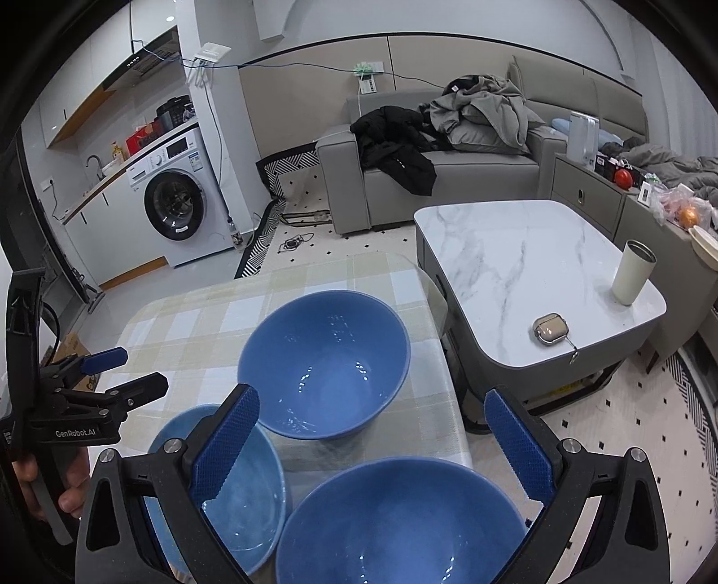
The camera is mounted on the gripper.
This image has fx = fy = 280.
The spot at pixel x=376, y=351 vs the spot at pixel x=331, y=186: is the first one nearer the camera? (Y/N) Y.
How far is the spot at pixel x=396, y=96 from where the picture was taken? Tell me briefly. 1516 mm.
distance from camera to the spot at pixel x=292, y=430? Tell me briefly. Roughly 251 mm from the viewpoint.
